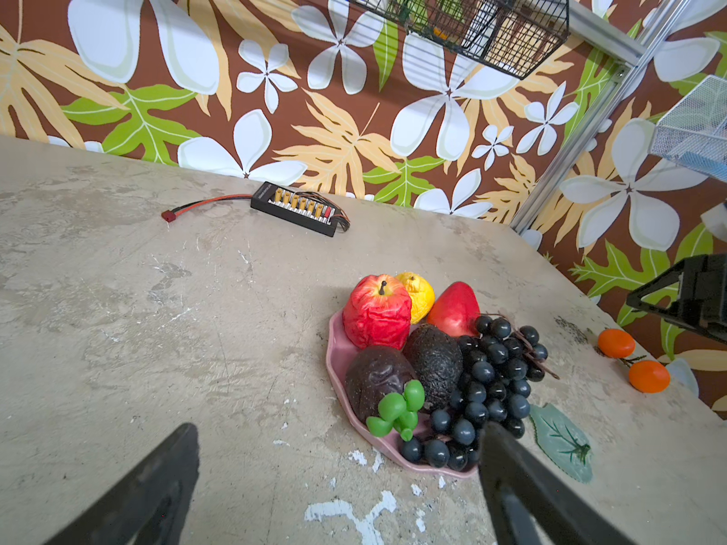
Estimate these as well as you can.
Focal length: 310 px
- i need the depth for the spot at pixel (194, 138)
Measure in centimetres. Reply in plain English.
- The depth at the spot at pixel (194, 138) is 50.0 centimetres.
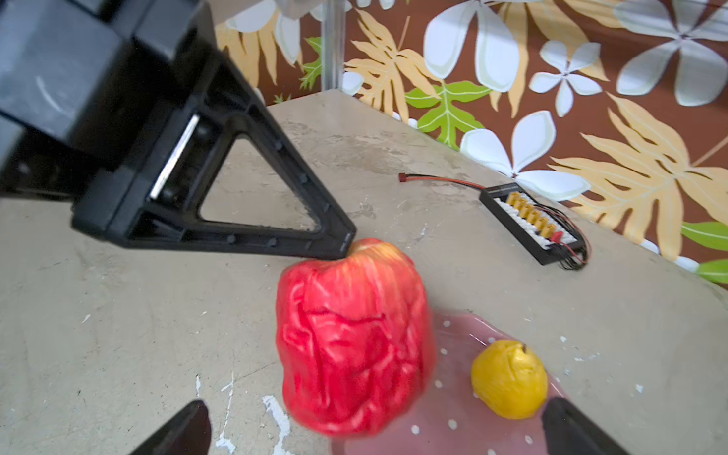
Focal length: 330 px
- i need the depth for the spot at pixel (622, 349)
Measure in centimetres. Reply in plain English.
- The depth at the spot at pixel (622, 349) is 33.8 centimetres.
